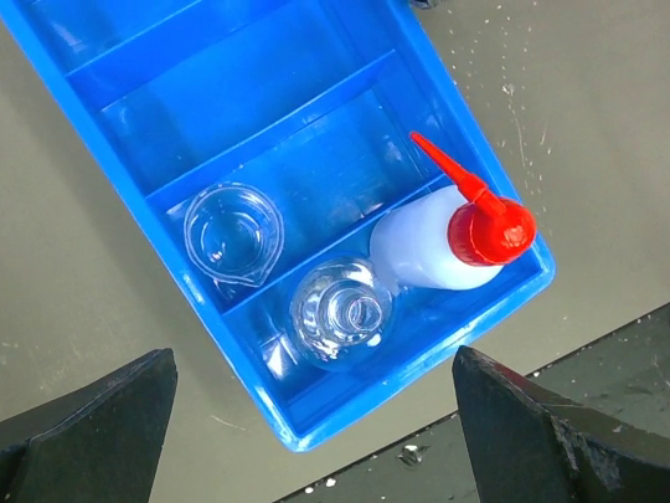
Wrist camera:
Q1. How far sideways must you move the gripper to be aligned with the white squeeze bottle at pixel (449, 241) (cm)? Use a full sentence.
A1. To line the gripper up with the white squeeze bottle at pixel (449, 241), it needs to move 7.2 centimeters right.

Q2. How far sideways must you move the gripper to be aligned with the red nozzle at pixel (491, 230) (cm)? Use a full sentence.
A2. To line the gripper up with the red nozzle at pixel (491, 230), it needs to move 8.3 centimeters right.

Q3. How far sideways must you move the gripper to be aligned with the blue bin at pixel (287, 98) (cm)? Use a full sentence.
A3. To line the gripper up with the blue bin at pixel (287, 98), it needs to move 1.9 centimeters left.

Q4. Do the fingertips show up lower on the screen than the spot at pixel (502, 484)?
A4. No.

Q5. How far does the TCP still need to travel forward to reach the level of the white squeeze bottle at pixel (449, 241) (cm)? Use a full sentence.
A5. For the fingertips to be even with the white squeeze bottle at pixel (449, 241), the arm must advance 10.5 centimeters.

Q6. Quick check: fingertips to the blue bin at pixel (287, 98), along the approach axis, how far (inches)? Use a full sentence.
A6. In the pointing direction, the distance still to close between the jaws and the blue bin at pixel (287, 98) is 10.0 inches.

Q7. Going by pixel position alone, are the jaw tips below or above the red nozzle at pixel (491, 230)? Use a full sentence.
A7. The jaw tips appear below the red nozzle at pixel (491, 230) in the image.

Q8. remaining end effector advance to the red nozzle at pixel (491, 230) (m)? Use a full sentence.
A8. The gripper's remaining advance to be level with the red nozzle at pixel (491, 230) is 0.088 meters.

